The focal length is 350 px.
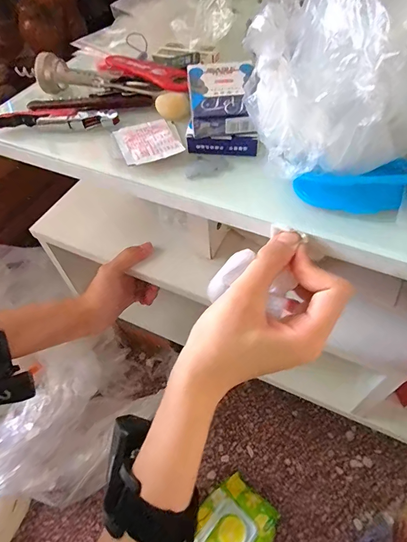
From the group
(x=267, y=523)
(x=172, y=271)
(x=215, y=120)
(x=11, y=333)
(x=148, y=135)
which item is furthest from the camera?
(x=267, y=523)

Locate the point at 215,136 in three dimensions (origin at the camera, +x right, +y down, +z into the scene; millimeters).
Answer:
(10, -108, 278)

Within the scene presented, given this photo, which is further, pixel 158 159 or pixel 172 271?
pixel 172 271

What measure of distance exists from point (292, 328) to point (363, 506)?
51.6 cm

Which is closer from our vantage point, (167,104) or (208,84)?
(208,84)

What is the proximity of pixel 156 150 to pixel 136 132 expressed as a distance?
36 mm

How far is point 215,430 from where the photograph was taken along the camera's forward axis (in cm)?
63.0

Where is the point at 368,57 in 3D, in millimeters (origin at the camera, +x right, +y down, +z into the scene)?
(82, -107, 174)

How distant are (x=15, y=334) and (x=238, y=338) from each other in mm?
260

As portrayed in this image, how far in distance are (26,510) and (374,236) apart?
0.667m

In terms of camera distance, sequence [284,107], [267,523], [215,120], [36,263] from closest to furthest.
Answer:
1. [284,107]
2. [215,120]
3. [267,523]
4. [36,263]

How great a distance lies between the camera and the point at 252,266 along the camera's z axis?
0.751ft

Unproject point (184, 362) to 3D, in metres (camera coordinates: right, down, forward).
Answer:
(-0.013, 0.060, 0.231)

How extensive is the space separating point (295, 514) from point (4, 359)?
49.7 centimetres

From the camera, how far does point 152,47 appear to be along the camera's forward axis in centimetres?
39.8

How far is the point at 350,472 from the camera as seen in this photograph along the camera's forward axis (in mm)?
586

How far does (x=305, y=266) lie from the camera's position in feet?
0.750

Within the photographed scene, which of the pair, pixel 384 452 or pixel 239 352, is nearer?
pixel 239 352

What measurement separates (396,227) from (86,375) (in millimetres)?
493

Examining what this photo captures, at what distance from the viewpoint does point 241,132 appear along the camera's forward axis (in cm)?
27.3

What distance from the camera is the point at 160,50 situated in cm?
39.3

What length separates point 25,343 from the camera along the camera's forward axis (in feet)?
1.220

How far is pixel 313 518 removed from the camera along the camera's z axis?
0.552 meters
